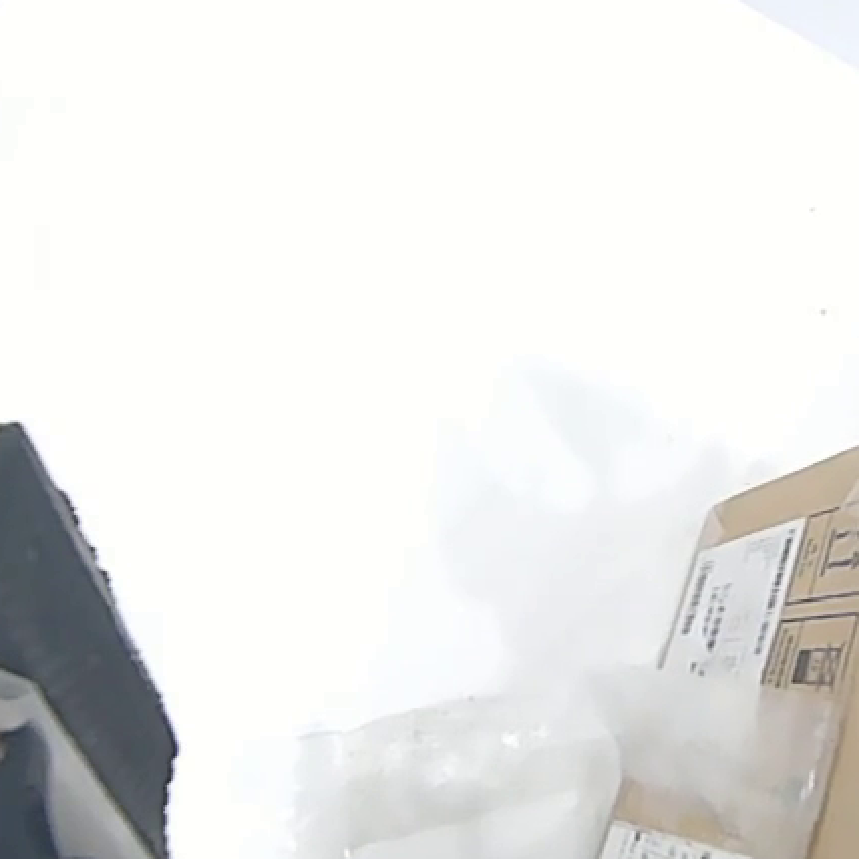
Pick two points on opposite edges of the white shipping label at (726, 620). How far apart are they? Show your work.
Real size: about 5.9 cm
Edge pixels: (708, 676), (755, 533)
Apparent size = sqrt((755 - 708)^2 + (676 - 533)^2) = 151 px
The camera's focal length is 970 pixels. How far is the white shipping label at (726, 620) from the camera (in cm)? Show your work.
Depth = focal length * real size / apparent size = 970 * 5.9 / 151 = 37.9 cm
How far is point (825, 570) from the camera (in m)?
0.313
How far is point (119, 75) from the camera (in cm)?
41.0
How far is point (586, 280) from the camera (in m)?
0.450
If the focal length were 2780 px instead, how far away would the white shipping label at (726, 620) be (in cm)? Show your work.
Depth = focal length * real size / apparent size = 2780 * 5.9 / 151 = 108.6 cm
